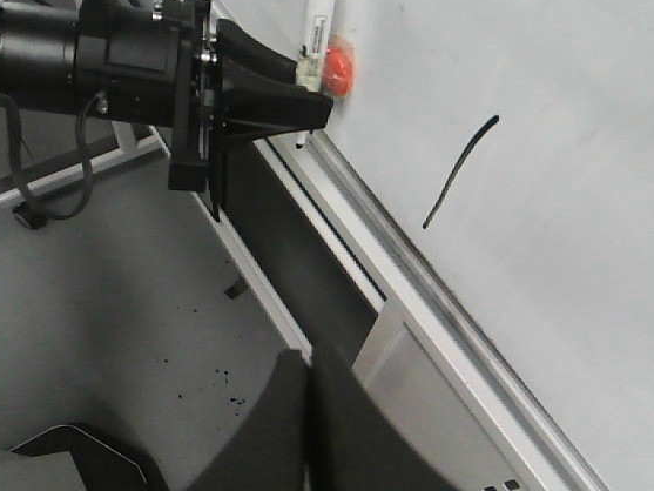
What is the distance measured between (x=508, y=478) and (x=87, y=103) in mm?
356

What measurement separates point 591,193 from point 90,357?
1.082m

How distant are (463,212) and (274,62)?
13.8 centimetres

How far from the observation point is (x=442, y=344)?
38.0cm

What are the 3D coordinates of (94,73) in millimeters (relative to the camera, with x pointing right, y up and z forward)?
(-113, 84, 278)

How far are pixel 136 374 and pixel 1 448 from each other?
249 millimetres

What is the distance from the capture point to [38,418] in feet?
3.415

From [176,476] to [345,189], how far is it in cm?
79.4

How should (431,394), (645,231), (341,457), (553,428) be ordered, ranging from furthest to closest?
1. (431,394)
2. (553,428)
3. (645,231)
4. (341,457)

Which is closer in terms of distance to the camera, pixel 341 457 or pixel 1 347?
pixel 341 457

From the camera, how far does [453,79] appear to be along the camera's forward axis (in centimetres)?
25.6

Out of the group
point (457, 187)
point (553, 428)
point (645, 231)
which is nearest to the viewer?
point (645, 231)

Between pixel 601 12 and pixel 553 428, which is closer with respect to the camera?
pixel 601 12

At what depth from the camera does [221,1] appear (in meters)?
0.439

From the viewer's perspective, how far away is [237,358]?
3.766 feet

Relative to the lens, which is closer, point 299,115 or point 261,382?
point 299,115

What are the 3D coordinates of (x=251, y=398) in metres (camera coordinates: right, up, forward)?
(-0.145, -0.295, 1.112)

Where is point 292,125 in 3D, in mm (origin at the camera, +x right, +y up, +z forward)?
(-20, 70, 331)

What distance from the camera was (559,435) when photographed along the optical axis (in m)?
0.313

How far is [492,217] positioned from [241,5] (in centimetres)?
25.0

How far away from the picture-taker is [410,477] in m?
0.070

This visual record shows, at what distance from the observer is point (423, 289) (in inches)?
15.60

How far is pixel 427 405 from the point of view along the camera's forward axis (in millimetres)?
467
